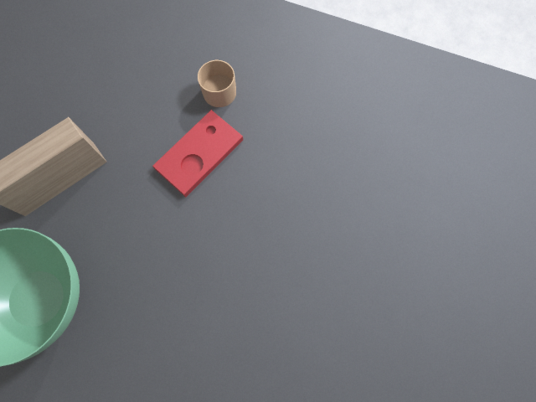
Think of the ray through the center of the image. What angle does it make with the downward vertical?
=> About 17°.
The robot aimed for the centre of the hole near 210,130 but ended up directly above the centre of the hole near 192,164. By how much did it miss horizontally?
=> About 4.6 centimeters.
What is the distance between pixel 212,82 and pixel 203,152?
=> About 9.0 centimeters.
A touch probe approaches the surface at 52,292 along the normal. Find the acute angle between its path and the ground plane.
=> About 90°.
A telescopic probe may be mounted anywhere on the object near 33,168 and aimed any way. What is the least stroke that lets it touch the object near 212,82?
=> About 13.2 centimeters.
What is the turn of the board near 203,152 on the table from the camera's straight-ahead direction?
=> About 45°.
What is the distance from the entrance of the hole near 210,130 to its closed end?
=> About 0.6 centimeters.
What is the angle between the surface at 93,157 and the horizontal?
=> About 90°.
